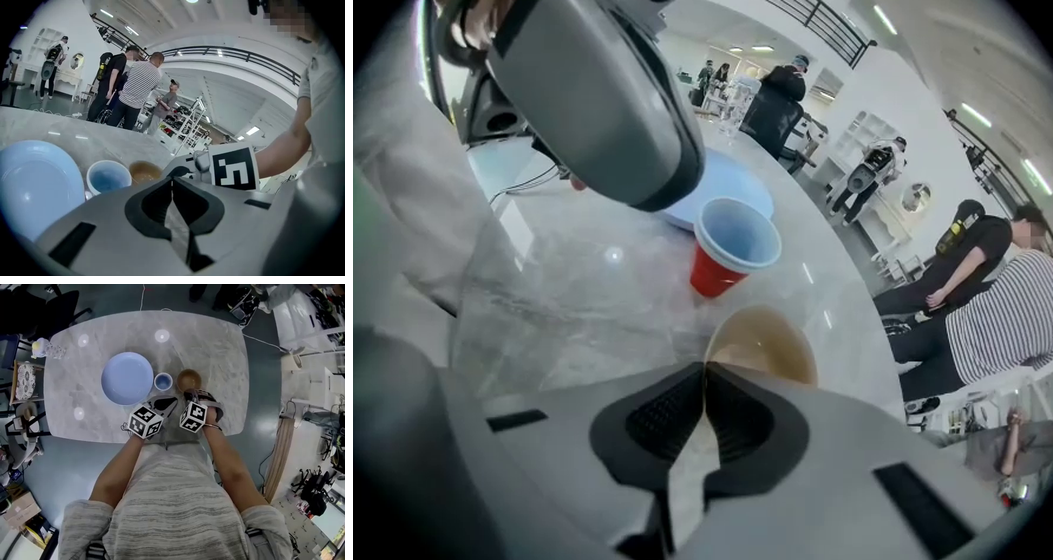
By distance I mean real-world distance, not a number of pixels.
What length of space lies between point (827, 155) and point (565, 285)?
14.910 ft

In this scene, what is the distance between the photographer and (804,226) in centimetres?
35.3

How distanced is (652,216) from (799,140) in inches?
177.36

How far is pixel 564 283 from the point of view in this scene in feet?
0.503

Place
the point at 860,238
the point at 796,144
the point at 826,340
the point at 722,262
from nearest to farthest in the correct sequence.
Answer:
the point at 722,262
the point at 826,340
the point at 860,238
the point at 796,144

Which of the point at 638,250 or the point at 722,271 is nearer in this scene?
the point at 722,271

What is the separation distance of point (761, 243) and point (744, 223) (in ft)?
0.085

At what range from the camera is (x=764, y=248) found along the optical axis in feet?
0.508

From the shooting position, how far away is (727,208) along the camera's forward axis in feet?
0.501

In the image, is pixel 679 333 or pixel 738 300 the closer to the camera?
pixel 679 333

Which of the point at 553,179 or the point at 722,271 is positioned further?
the point at 553,179

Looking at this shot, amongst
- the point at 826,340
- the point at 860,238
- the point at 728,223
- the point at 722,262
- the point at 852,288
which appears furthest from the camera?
the point at 860,238

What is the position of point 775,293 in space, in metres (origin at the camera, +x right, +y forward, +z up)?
(0.097, 0.230, -0.019)

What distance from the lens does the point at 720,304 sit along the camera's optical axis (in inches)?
7.73

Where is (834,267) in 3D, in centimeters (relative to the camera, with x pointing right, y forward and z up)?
(27.1, 31.7, 2.4)

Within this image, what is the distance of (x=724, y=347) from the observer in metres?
0.149

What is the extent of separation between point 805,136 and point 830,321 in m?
4.559

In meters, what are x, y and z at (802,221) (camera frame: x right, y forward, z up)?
(0.226, 0.361, 0.133)

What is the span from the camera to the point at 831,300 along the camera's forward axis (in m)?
0.264

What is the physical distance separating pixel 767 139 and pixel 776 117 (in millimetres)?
186

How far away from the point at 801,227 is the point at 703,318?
30.8 cm

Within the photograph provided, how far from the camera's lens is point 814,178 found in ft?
10.370

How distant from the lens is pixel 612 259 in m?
0.182
